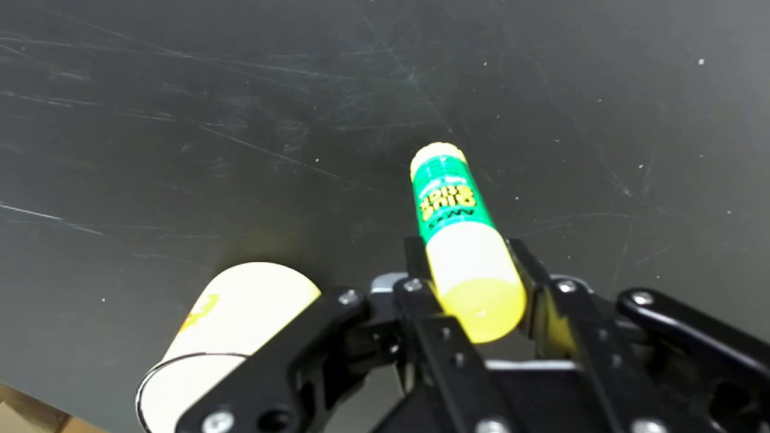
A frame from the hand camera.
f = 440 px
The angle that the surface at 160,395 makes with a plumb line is 87 deg.
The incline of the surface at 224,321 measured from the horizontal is 83 deg.
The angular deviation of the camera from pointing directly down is 28 deg.
